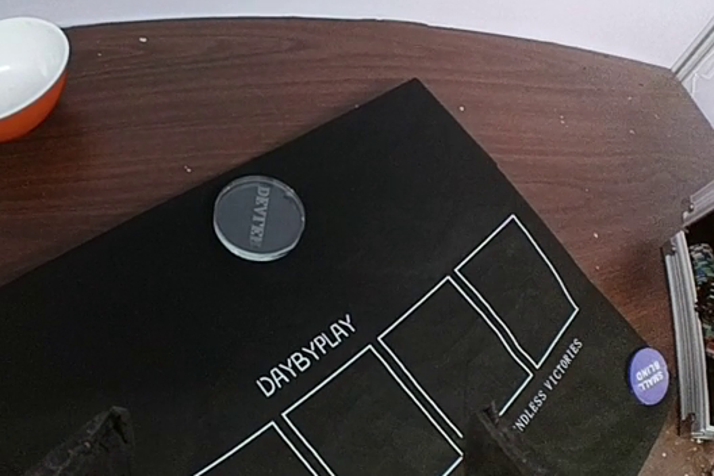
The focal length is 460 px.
Input: so is the grey disc at (258,217) left of the tool tip or what
Yes or no?
Output: Yes.
Input: What's the camera's distance to the grey disc at (258,217)? Tell me briefly.
Output: That's 29.5 cm.
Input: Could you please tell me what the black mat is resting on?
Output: The black mat is on a brown wooden table.
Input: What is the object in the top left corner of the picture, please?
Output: An orange bowl with a white inside
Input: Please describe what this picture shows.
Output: A black poker mat with white card outlines lies on a brown wooden table, with a clear dealer disc, a purple small blind button and an orange and white bowl around it.
